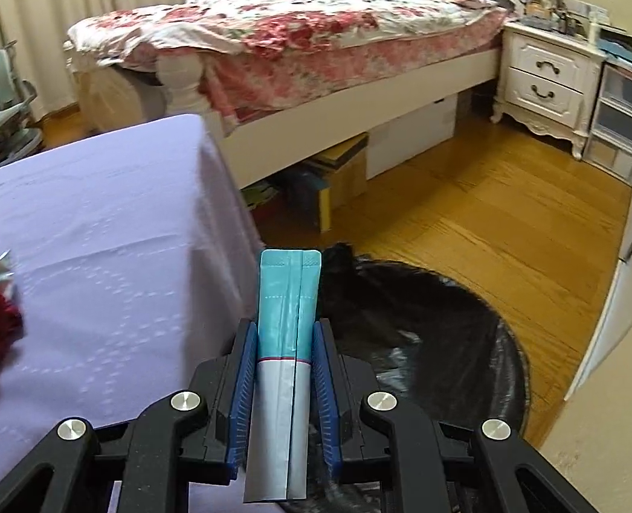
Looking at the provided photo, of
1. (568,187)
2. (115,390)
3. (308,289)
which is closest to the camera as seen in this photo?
(308,289)

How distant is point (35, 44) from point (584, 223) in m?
3.414

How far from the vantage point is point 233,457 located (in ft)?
0.220

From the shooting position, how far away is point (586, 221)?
1.141 metres

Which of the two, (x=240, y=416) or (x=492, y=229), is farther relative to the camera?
(x=492, y=229)

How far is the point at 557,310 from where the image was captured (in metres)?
0.879

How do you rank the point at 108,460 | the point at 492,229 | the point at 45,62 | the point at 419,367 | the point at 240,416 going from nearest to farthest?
the point at 108,460 → the point at 240,416 → the point at 419,367 → the point at 492,229 → the point at 45,62

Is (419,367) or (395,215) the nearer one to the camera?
(419,367)

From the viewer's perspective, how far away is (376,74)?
101.6 cm

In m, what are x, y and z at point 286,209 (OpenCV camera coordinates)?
(-0.097, -0.154, 1.203)

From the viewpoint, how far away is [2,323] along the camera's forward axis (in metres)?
0.167

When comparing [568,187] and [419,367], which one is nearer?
[419,367]

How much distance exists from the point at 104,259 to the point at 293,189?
939 millimetres

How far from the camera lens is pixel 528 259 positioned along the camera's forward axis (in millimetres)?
1026

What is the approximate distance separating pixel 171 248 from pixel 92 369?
0.097 meters

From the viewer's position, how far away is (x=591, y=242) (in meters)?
1.058

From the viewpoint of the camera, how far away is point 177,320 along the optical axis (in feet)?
0.629

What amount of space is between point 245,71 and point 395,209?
69.5cm

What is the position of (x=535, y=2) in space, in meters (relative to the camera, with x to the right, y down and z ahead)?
(1.226, -1.340, 1.400)

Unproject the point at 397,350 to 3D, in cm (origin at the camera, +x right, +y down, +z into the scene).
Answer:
(8.9, 10.3, 39.3)

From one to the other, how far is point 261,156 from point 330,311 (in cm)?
62.1

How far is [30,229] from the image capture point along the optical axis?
10.54 inches

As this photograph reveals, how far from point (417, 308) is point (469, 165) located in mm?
1233
